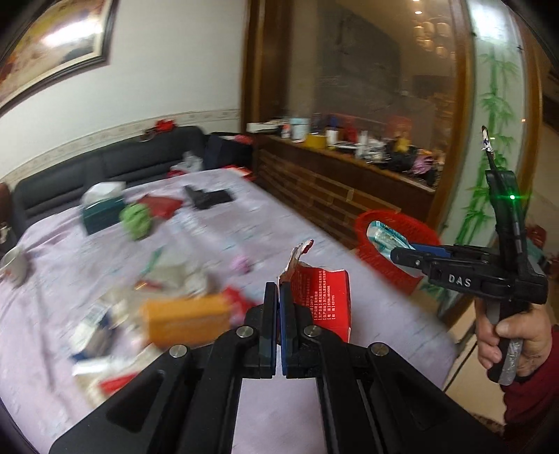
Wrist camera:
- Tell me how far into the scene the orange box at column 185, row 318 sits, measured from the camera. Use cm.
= 18.8
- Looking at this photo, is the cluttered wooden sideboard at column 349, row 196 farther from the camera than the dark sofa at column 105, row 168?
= No
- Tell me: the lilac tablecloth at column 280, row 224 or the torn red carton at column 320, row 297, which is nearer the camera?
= torn red carton
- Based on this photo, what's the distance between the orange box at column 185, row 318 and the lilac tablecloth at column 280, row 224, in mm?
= 316
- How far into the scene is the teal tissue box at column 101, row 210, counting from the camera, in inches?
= 15.6
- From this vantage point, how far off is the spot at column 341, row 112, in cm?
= 90.5
